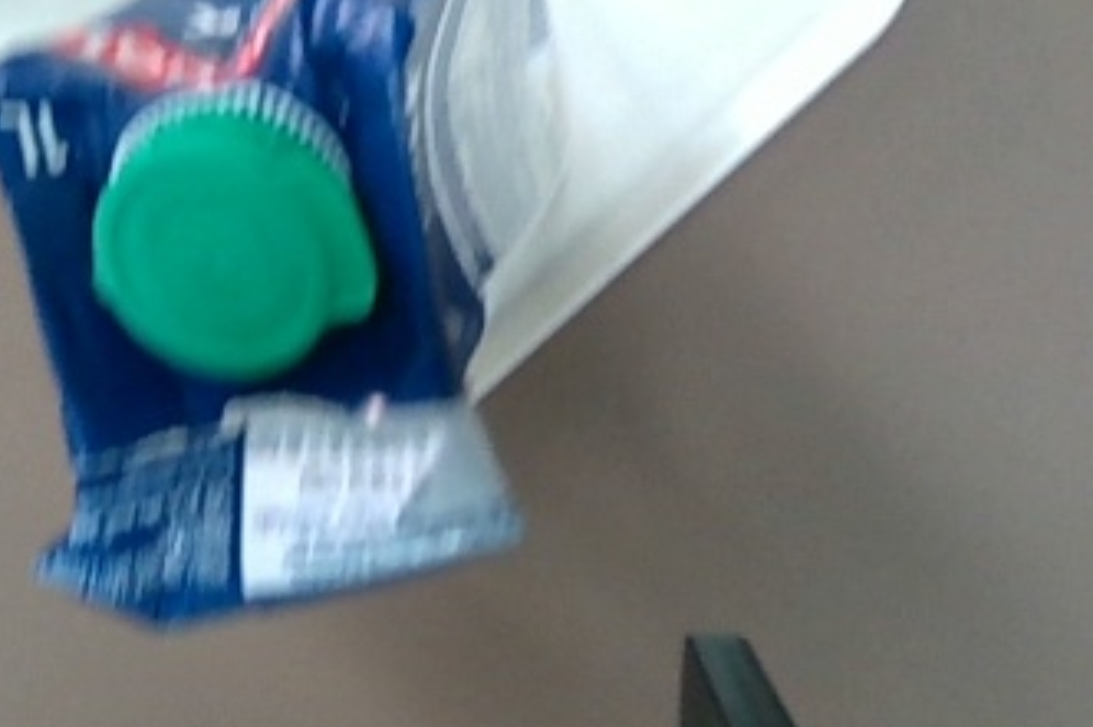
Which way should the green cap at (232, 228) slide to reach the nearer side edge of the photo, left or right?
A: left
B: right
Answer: A
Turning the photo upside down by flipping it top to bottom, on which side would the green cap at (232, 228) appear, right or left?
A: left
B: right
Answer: A
